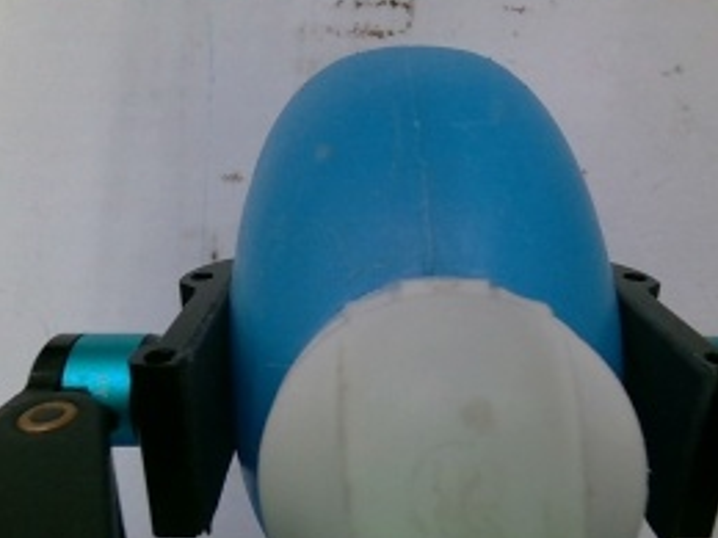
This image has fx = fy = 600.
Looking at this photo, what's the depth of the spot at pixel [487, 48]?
~23.3 cm
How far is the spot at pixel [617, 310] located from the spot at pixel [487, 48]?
~16.7 cm
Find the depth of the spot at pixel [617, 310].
~9.4 cm
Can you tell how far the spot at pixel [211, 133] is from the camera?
~23.8 cm
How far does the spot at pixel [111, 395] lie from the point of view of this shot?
~8.1 cm
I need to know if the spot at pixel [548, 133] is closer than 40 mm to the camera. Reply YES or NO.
NO
